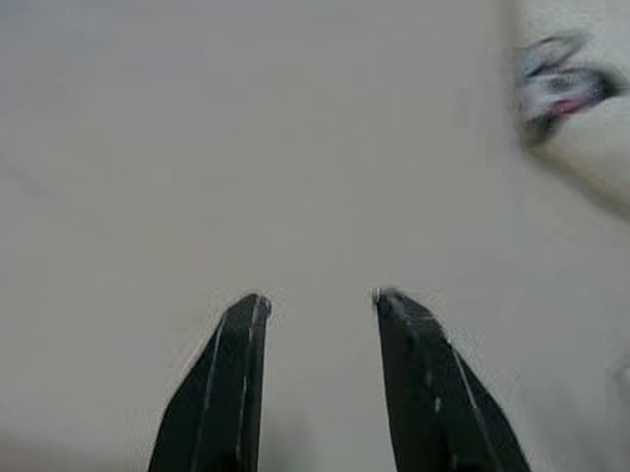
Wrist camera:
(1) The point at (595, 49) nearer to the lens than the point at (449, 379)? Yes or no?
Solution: No
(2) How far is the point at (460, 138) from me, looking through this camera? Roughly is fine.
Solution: About 56cm
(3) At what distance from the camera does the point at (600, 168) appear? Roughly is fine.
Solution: About 49cm
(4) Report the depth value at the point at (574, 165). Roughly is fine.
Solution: About 51cm
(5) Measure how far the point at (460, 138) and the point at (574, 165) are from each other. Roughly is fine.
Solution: About 11cm
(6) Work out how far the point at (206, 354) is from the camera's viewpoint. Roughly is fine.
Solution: About 8cm
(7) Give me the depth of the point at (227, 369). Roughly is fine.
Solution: About 8cm
